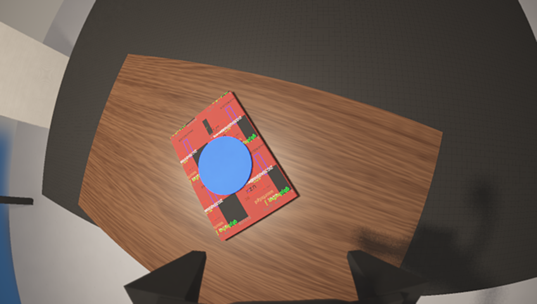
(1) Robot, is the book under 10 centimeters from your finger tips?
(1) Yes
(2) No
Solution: 2
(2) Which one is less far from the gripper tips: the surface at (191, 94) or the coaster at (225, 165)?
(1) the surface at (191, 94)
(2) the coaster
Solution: 2
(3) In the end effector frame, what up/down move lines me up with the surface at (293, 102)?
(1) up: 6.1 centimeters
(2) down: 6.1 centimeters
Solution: 1
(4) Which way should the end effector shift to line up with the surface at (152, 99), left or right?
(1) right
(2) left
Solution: 2
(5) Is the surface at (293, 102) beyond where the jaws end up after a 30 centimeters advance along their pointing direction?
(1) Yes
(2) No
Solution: 2
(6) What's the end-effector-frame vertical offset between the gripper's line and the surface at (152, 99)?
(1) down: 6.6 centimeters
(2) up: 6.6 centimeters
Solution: 2
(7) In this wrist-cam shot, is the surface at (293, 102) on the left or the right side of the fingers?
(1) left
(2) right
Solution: 2
